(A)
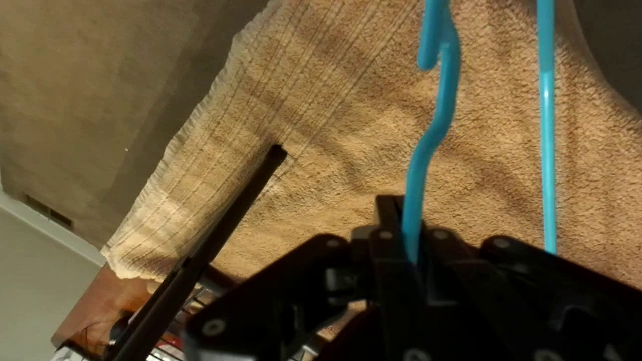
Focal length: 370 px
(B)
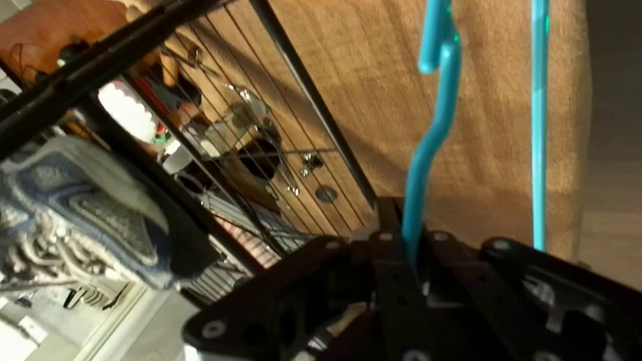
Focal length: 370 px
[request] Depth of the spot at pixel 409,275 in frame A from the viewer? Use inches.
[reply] 3.9 inches
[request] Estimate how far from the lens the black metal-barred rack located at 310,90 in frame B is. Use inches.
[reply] 15.0 inches
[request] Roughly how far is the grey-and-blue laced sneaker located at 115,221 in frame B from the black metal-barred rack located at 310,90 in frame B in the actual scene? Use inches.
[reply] 9.5 inches
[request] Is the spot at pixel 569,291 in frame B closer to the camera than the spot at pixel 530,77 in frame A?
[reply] yes
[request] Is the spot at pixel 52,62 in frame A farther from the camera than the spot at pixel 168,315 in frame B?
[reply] no
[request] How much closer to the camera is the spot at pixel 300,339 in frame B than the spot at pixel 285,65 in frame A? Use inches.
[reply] 7.1 inches
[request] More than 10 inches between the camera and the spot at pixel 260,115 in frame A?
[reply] yes
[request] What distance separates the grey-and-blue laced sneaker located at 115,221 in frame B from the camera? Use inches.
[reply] 7.4 inches
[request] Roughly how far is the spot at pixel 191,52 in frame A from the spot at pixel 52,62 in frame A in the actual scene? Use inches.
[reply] 26.9 inches
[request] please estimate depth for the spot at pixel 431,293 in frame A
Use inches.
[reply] 4.7 inches
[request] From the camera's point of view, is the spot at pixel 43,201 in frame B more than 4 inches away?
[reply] yes
